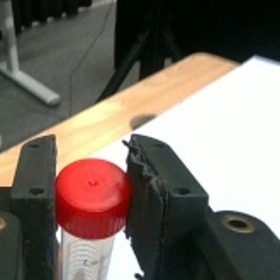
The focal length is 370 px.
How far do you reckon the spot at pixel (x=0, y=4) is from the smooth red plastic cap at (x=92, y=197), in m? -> ~1.700 m
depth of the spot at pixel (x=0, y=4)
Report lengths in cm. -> ~155.3 cm
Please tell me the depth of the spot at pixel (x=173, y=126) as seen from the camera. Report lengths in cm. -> ~48.1 cm
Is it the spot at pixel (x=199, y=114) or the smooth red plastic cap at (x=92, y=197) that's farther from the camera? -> The spot at pixel (x=199, y=114)
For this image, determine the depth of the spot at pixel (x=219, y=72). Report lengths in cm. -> ~65.0 cm
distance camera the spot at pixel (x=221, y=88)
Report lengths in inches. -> ~22.3 in
